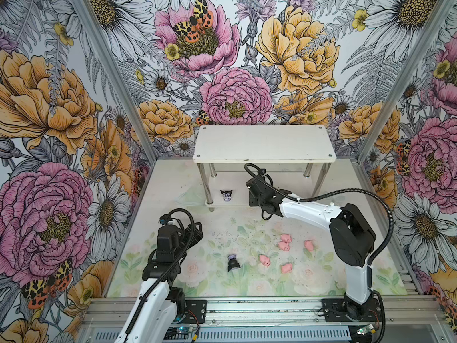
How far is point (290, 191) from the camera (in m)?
0.684
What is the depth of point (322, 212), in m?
0.562
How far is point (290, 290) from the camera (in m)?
0.807
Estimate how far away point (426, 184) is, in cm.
83.3
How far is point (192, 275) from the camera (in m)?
0.826
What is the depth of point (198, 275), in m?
0.831
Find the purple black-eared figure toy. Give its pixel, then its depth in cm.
(227, 195), 92.7 cm
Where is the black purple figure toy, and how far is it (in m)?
(232, 263), 0.838 m
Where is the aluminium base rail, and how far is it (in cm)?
(241, 310), 76.7 cm
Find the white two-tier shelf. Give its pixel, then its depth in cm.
(212, 145), 79.6 cm
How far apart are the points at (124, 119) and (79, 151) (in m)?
0.322
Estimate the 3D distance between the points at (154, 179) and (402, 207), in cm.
118.8
